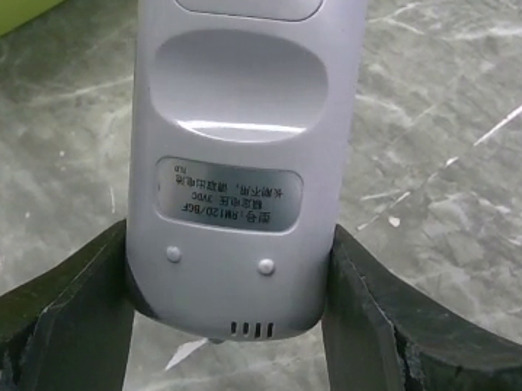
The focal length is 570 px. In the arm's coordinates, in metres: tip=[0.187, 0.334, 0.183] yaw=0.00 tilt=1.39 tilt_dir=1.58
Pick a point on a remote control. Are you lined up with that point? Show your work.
Remote control: pixel (236, 109)
Going straight down, the gripper lands at: (227, 236)
Error right in the image: about 0.006 m
Error up in the image: about 0.005 m
Image right, in the arm's axes = (cos(yaw), sin(yaw)) = (cos(0.00), sin(0.00)) = (1.000, 0.000)
Image up, in the arm's axes = (-sin(yaw), cos(yaw)) = (0.000, 1.000)
Move = error right * image right + error up * image up = 0.006 * (1.000, 0.000) + 0.005 * (0.000, 1.000) = (0.006, 0.005) m
New position = tip + move = (0.187, 0.334) + (0.006, 0.005) = (0.193, 0.339) m
Length of the move = sqrt(0.006^2 + 0.005^2) = 0.008 m
Lined up (within 0.02 m)? 0.008 < 0.02, so yes
